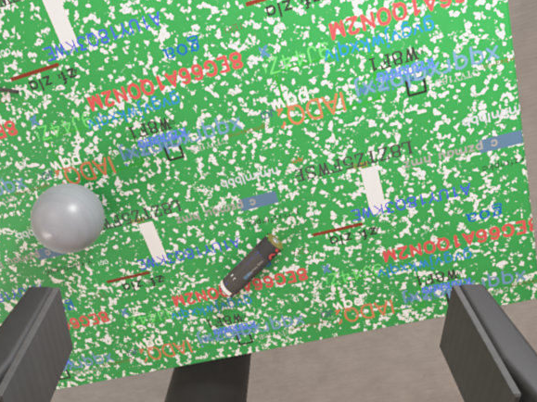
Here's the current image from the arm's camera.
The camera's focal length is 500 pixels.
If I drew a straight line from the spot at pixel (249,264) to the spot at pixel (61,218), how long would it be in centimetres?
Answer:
15
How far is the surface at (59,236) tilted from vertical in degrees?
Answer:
81
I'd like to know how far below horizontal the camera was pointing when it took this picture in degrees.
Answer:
65
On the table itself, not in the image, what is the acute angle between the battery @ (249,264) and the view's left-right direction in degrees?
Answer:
50
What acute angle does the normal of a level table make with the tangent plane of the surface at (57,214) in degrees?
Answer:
56
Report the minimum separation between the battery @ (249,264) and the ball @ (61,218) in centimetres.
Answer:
11
